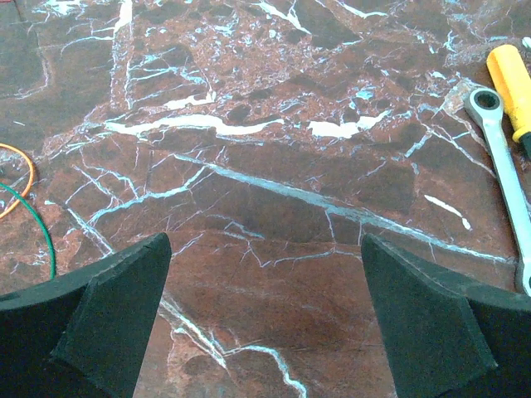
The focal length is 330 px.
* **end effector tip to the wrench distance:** 18.6 cm
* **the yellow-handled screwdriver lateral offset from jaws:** right 16.5 cm
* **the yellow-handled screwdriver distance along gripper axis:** 12.2 cm
